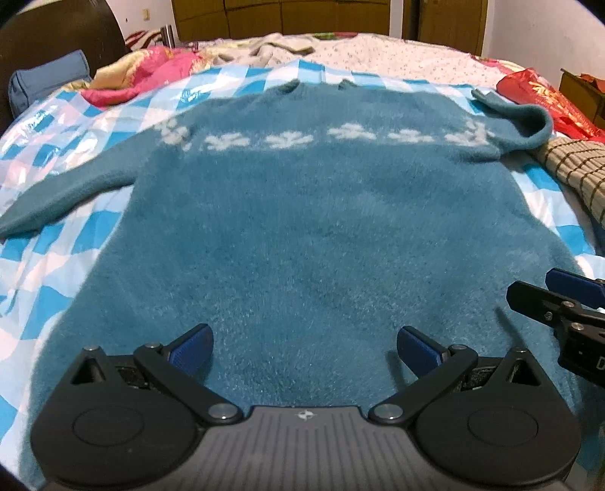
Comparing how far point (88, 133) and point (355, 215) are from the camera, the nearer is point (355, 215).
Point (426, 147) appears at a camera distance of 11 in.
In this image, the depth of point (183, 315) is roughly 7 in.
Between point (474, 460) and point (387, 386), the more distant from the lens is point (387, 386).
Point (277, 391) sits 5 in from the camera.
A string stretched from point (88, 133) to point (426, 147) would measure 22 in.
